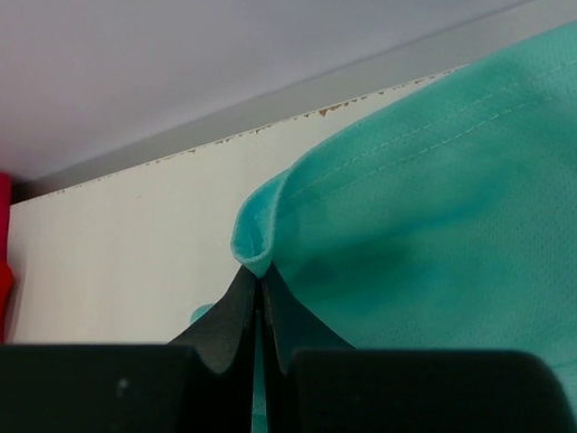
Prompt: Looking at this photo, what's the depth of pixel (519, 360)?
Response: Pixel (519, 360) appears at a camera distance of 1.4 inches.

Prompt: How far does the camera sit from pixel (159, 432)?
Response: Pixel (159, 432) appears at a camera distance of 1.2 inches.

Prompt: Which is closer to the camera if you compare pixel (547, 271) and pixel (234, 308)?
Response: Between pixel (547, 271) and pixel (234, 308), the lens is nearest to pixel (234, 308).

